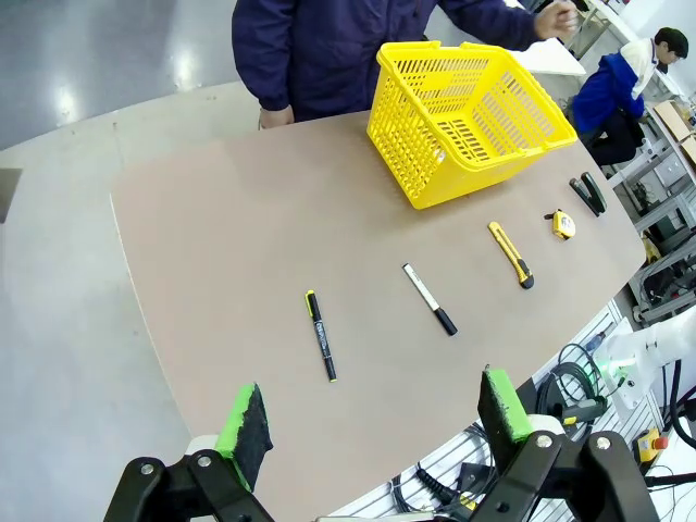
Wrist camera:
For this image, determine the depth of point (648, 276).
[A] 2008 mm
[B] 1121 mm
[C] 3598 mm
[A] 2008 mm

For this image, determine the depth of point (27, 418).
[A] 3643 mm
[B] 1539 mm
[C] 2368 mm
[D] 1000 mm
[D] 1000 mm

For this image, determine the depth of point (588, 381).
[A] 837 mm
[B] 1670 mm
[A] 837 mm

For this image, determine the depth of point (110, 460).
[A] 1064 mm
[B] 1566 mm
[A] 1064 mm

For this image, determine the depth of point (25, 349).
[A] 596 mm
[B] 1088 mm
[B] 1088 mm

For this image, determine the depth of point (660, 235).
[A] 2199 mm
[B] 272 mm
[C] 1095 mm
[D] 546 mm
[A] 2199 mm

